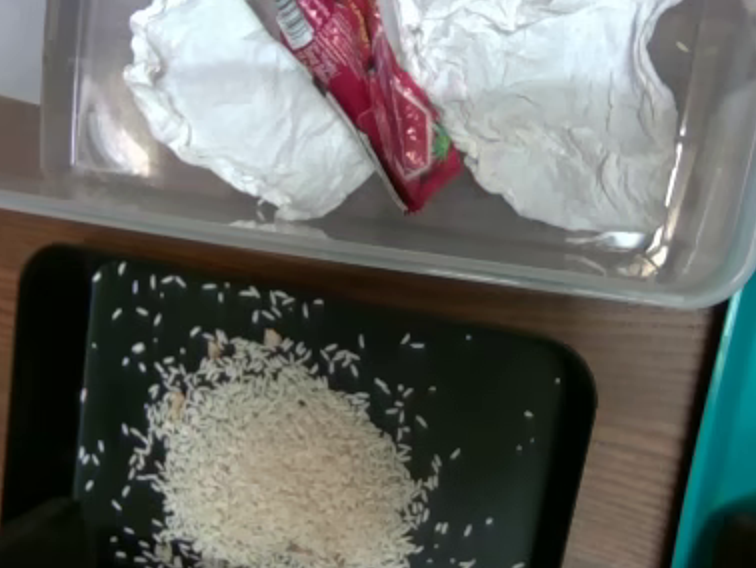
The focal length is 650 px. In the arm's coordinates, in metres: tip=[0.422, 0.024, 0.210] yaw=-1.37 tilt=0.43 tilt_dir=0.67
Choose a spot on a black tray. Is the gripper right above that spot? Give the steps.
Black tray: at (499, 375)
Going straight down, the gripper lands at: (494, 344)
Offset right in the picture ≈ 0.003 m
Offset up in the picture ≈ -0.015 m
Picture right, in the arm's axes = (cos(yaw), sin(yaw)) = (cos(-1.37), sin(-1.37)) = (0.199, -0.980)
Picture up, in the arm's axes = (-sin(yaw), cos(yaw)) = (0.980, 0.199)
Move = offset right · picture right + offset up · picture up = 0.003 · (0.199, -0.980) + (-0.015) · (0.980, 0.199) = (-0.014, -0.006) m
New position = tip + move = (0.422, 0.024) + (-0.014, -0.006) = (0.408, 0.018) m
Length of the move = √((-0.014)² + (-0.006)²) = 0.015 m
Lined up (within 0.02 m)? 0.015 < 0.02, so yes
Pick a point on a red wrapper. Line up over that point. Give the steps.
Red wrapper: at (327, 3)
Going straight down, the gripper lands at: (494, 344)
Offset right in the picture ≈ -0.070 m
Offset up in the picture ≈ 0.145 m
Picture right, in the arm's axes = (cos(yaw), sin(yaw)) = (cos(-1.37), sin(-1.37)) = (0.199, -0.980)
Picture up, in the arm's axes = (-sin(yaw), cos(yaw)) = (0.980, 0.199)
Move = offset right · picture right + offset up · picture up = -0.070 · (0.199, -0.980) + 0.145 · (0.980, 0.199) = (0.128, 0.097) m
New position = tip + move = (0.422, 0.024) + (0.128, 0.097) = (0.550, 0.121) m
Length of the move = √(0.128² + 0.097²) = 0.161 m
Already lined up (within 0.02 m)? 0.161 ≥ 0.02, so no
